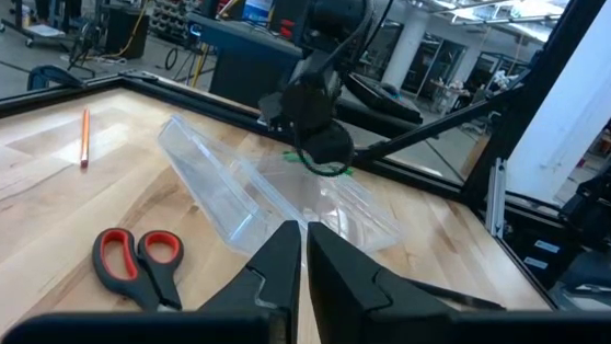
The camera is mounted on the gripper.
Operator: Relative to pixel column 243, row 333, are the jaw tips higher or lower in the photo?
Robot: In the photo, the jaw tips appear higher than pixel column 243, row 333.
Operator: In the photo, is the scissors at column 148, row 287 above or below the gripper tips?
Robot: In the photo, the scissors at column 148, row 287 is below the gripper tips.
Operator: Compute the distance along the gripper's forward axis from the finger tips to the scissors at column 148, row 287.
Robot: Something like 12.5 centimetres.
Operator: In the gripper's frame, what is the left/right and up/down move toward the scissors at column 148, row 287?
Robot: You'd move 10.3 centimetres left and 11.6 centimetres down.
